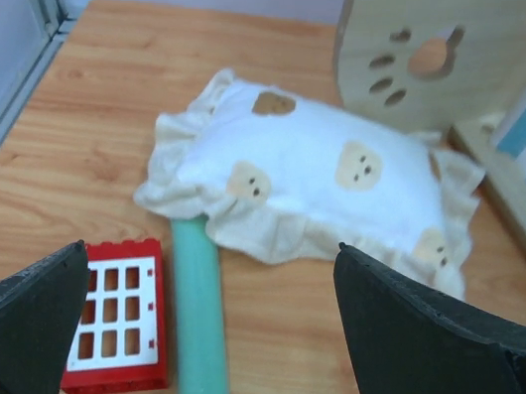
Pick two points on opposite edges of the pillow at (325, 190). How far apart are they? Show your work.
Physical size ≈ 25.7 cm
Endpoints: (156, 138), (468, 234)
Apparent size = √((468 − 156)² + (234 − 138)²) = 326 px
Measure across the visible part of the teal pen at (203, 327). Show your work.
Physical size ≈ 3.0 cm
Endpoints: (176, 328), (222, 327)
Apparent size = √((222 − 176)² + (328 − 327)²) = 46 px
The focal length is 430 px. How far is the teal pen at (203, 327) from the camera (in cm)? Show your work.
Distance from the camera = focal length × physical size / apparent size = 430 × 3.0 / 46 = 28.0 cm
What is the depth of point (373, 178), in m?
0.307
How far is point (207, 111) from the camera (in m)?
0.376
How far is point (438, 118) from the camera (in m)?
0.381
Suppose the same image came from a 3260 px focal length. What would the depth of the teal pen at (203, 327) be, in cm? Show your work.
Distance from the camera = focal length × physical size / apparent size = 3260 × 3.0 / 46 = 212.6 cm
